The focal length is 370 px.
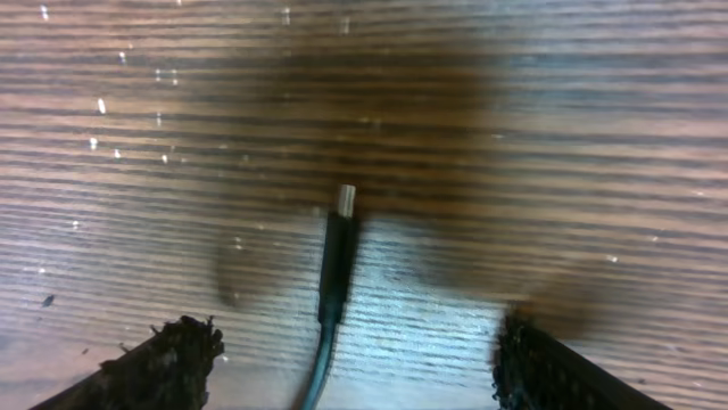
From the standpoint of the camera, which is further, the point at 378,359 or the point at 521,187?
the point at 378,359

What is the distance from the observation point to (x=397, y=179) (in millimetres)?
90

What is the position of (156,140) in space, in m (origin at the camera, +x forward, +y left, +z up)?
(0.096, 0.053, 0.016)

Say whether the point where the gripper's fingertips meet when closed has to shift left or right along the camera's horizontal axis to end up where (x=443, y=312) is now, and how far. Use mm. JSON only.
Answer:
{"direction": "right", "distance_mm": 23}

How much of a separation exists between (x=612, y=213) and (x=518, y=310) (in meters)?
0.034

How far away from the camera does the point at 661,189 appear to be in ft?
0.272

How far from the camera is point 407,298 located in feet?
0.333

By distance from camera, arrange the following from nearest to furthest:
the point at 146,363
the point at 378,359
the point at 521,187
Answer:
the point at 146,363
the point at 521,187
the point at 378,359

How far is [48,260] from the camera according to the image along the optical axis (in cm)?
11.5

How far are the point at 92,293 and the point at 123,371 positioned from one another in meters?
0.070

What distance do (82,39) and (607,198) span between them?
131 millimetres

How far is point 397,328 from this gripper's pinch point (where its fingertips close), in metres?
0.015

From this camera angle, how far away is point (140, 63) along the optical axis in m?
0.089

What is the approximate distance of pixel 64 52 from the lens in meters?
0.091

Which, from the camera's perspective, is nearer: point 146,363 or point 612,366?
point 146,363

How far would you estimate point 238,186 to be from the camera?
97mm

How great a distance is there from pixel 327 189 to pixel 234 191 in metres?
0.025

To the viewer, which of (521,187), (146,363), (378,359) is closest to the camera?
(146,363)

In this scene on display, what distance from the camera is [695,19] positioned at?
7.1cm

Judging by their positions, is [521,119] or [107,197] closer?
[521,119]

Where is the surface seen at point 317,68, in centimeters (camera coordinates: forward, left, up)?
(8.4, 1.0, 3.1)

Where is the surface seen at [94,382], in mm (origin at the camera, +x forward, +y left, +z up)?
(60, 44, -29)

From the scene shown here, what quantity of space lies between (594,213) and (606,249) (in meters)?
0.011

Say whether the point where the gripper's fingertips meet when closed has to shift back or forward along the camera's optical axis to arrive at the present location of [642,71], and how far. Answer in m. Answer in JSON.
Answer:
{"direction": "back", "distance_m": 0.019}

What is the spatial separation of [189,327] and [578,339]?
10.0 cm

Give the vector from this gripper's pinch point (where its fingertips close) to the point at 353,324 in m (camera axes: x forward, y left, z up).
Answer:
(0.012, 0.002, 0.000)

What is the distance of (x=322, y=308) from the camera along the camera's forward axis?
0.340 ft
